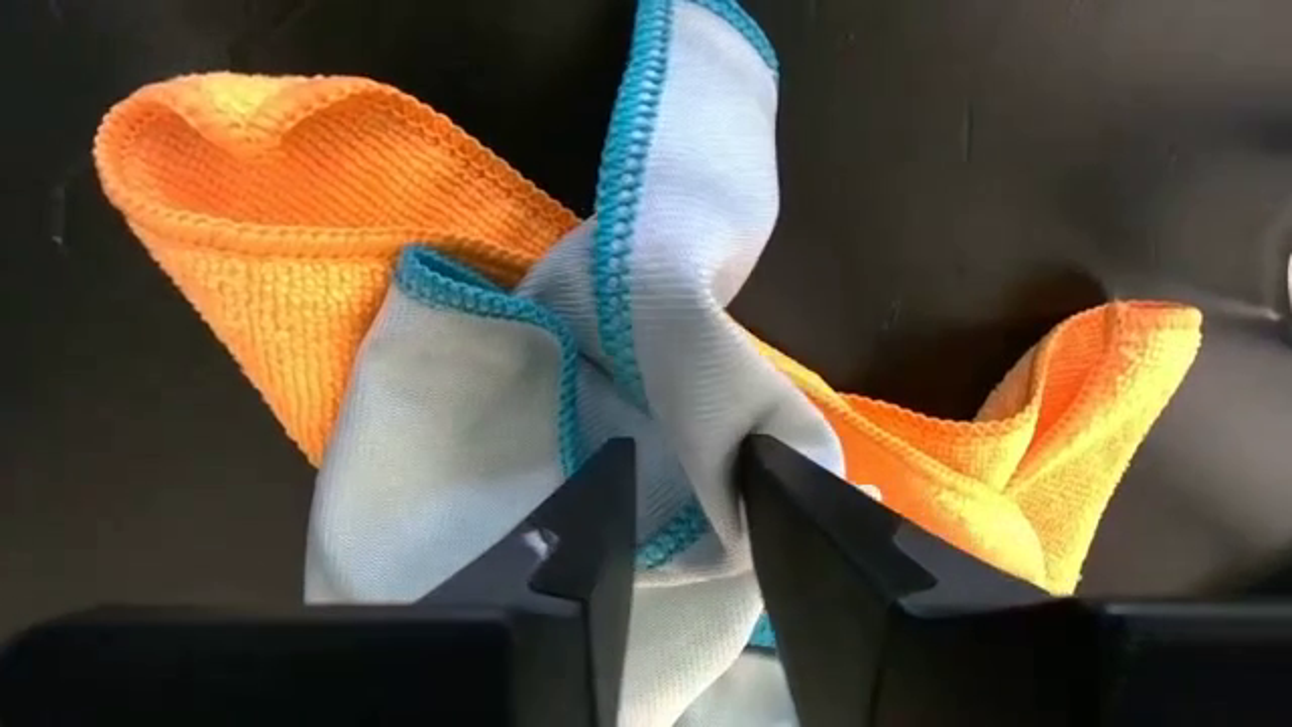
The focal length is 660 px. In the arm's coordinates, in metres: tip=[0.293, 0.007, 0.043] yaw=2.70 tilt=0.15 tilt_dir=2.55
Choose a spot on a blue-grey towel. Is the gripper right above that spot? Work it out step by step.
Blue-grey towel: pixel (608, 384)
Going straight down, the gripper lands at: (706, 470)
Offset right in the image ≈ -0.014 m
Offset up in the image ≈ 0.012 m
Image right, in the arm's axes = (cos(yaw), sin(yaw)) = (cos(2.70), sin(2.70)) = (-0.904, 0.427)
Image up, in the arm's axes = (-sin(yaw), cos(yaw)) = (-0.427, -0.904)
Move = offset right * image right + offset up * image up = -0.014 * (-0.904, 0.427) + 0.012 * (-0.427, -0.904) = (0.008, -0.017) m
New position = tip + move = (0.293, 0.007) + (0.008, -0.017) = (0.301, -0.010) m
Length of the move = sqrt(0.008^2 + (-0.017)^2) = 0.019 m
Lined up (within 0.02 m)? 0.019 < 0.02, so yes
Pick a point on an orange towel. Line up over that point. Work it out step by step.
Orange towel: pixel (285, 225)
Going straight down, the gripper lands at: (706, 470)
Offset right in the image ≈ -0.068 m
Offset up in the image ≈ 0.038 m
Image right, in the arm's axes = (cos(yaw), sin(yaw)) = (cos(2.70), sin(2.70)) = (-0.904, 0.427)
Image up, in the arm's axes = (-sin(yaw), cos(yaw)) = (-0.427, -0.904)
Move = offset right * image right + offset up * image up = -0.068 * (-0.904, 0.427) + 0.038 * (-0.427, -0.904) = (0.045, -0.063) m
New position = tip + move = (0.293, 0.007) + (0.045, -0.063) = (0.338, -0.056) m
Length of the move = sqrt(0.045^2 + (-0.063)^2) = 0.077 m
Lined up before moving (within 0.02 m)? 0.077 >= 0.02, so no
